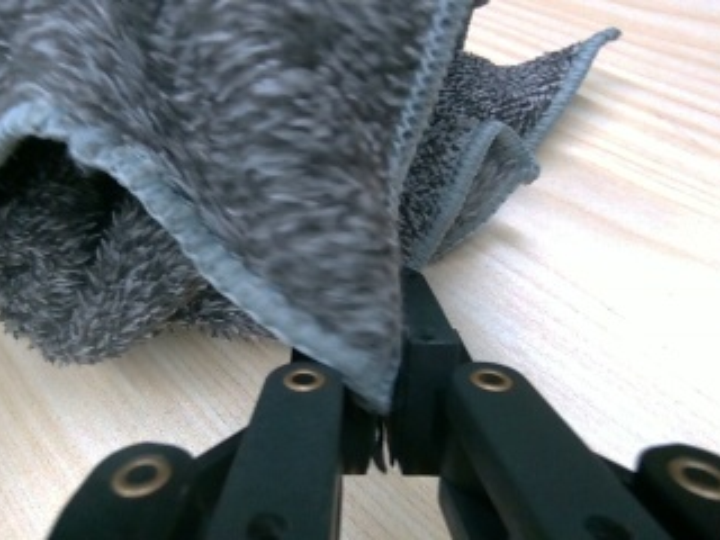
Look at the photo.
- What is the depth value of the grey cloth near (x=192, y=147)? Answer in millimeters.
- Roughly 72 millimeters from the viewpoint.
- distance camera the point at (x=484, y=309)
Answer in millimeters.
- 137 millimeters.
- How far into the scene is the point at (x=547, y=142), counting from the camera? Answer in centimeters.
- 16.2 centimeters or so.
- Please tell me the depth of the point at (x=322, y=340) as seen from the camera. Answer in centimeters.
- 7.6 centimeters.
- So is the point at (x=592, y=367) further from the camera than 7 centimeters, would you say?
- Yes.
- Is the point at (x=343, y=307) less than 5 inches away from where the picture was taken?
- Yes.
